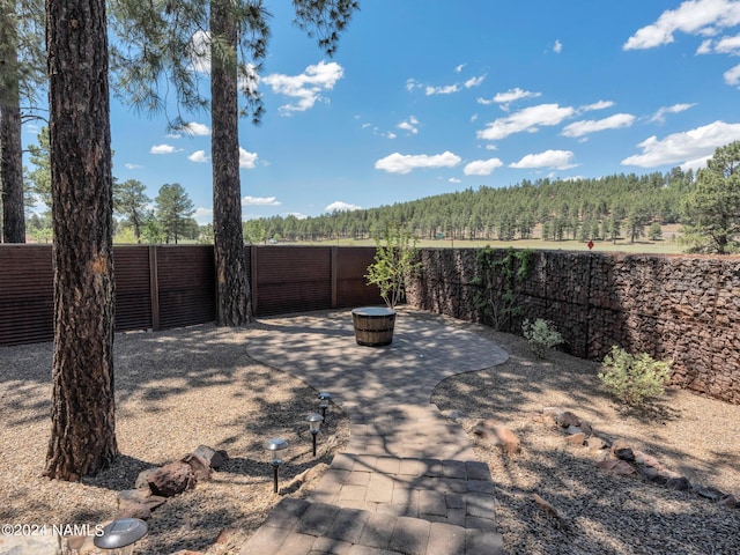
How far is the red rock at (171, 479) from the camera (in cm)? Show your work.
Edges: (148, 489), (193, 470)
True size: about 34.7 cm
Apparent size = sqrt((193 - 148)^2 + (489 - 470)^2) = 49 px
Focal length: about 360 px
Depth = focal length * true size / apparent size = 360 * 34.7 / 49 = 254.9 cm
